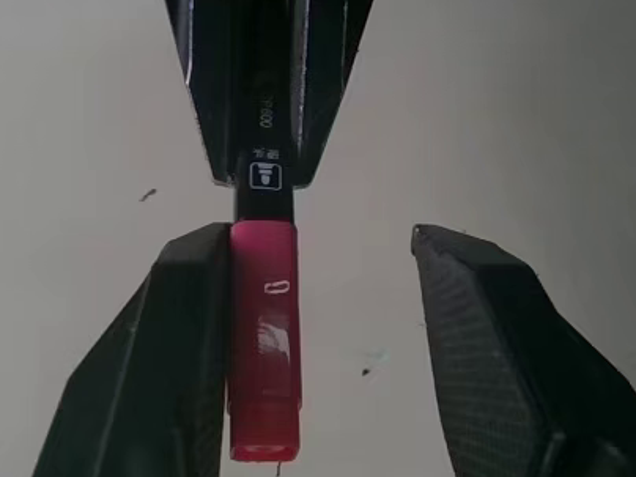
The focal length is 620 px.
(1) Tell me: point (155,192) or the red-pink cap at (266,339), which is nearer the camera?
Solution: Of point (155,192) and the red-pink cap at (266,339), the one in front from the camera's view is the red-pink cap at (266,339).
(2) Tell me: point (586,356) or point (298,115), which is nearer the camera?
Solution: Of point (586,356) and point (298,115), the one in front from the camera's view is point (586,356).
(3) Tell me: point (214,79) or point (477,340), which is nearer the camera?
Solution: Of point (214,79) and point (477,340), the one in front from the camera's view is point (477,340).
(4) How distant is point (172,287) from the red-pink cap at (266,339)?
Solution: The red-pink cap at (266,339) and point (172,287) sit about 19 millimetres from each other.
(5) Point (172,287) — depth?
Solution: Relative to the camera, point (172,287) sits at a depth of 80 millimetres.
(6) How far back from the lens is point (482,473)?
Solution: In camera coordinates, point (482,473) has a depth of 74 millimetres.
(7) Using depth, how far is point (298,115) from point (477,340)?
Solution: Straight-line distance, point (298,115) to point (477,340): 45 millimetres.
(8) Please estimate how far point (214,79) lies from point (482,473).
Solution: The segment joining point (214,79) and point (482,473) has a length of 67 millimetres.
